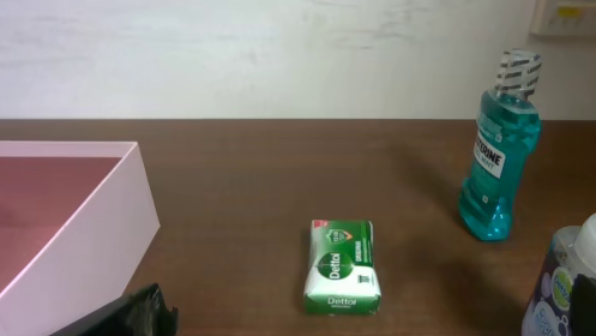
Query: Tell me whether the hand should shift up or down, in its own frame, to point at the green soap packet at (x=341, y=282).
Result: down
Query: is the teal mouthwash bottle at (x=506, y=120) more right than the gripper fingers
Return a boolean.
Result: true
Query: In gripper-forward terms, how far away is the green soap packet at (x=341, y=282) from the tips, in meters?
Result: 0.154 m
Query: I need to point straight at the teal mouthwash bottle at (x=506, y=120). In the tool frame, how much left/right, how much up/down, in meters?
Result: right: 0.129 m; down: 0.034 m
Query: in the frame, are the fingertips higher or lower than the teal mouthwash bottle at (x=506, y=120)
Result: lower
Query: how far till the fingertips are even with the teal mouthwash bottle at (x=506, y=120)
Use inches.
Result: 9.6 in
